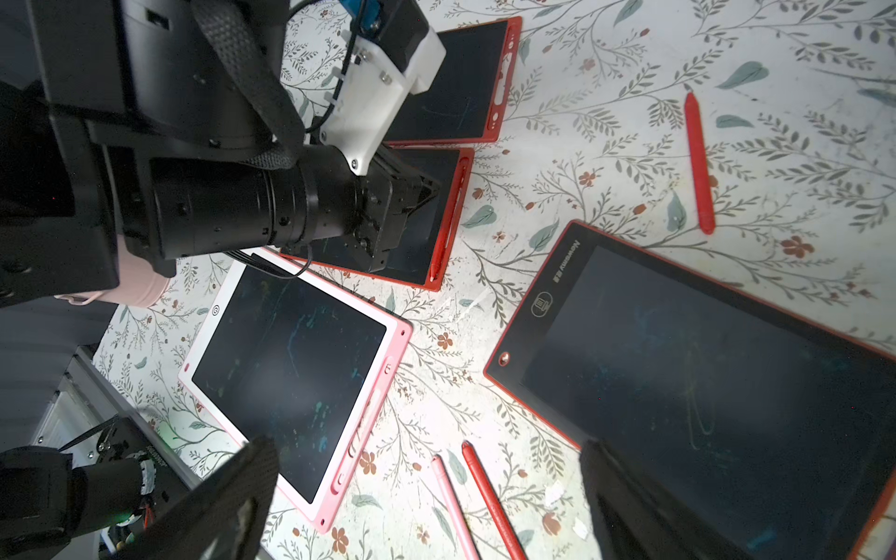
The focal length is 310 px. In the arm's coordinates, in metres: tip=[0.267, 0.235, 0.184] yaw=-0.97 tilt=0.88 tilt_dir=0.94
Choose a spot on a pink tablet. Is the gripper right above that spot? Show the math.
Pink tablet: at (290, 358)
Spot straight below the gripper: (518, 420)
Error right in the image ≈ -0.233 m
Error up in the image ≈ 0.051 m
Image right, in the arm's axes = (cos(yaw), sin(yaw)) = (cos(-0.97), sin(-0.97)) = (0.565, -0.825)
Image up, in the arm's axes = (-sin(yaw), cos(yaw)) = (0.825, 0.565)
Move = error right × image right + error up × image up = -0.233 × (0.565, -0.825) + 0.051 × (0.825, 0.565) = (-0.090, 0.221) m
Goal = tip + move = (0.267, 0.235) + (-0.090, 0.221) = (0.177, 0.456) m
Distance to move = √((-0.090)² + 0.221²) = 0.239 m
Lined up (within 0.02 m)? 0.239 ≥ 0.02, so no
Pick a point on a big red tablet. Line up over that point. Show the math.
Big red tablet: at (679, 388)
Spot straight below the gripper: (518, 420)
Error right in the image ≈ 0.108 m
Error up in the image ≈ 0.021 m
Image right, in the arm's axes = (cos(yaw), sin(yaw)) = (cos(-0.97), sin(-0.97)) = (0.565, -0.825)
Image up, in the arm's axes = (-sin(yaw), cos(yaw)) = (0.825, 0.565)
Move = error right × image right + error up × image up = 0.108 × (0.565, -0.825) + 0.021 × (0.825, 0.565) = (0.078, -0.077) m
Goal = tip + move = (0.267, 0.235) + (0.078, -0.077) = (0.345, 0.158) m
Distance to move = √(0.078² + (-0.077)²) = 0.110 m
Lined up to begin with (within 0.02 m)? 0.110 ≥ 0.02, so no
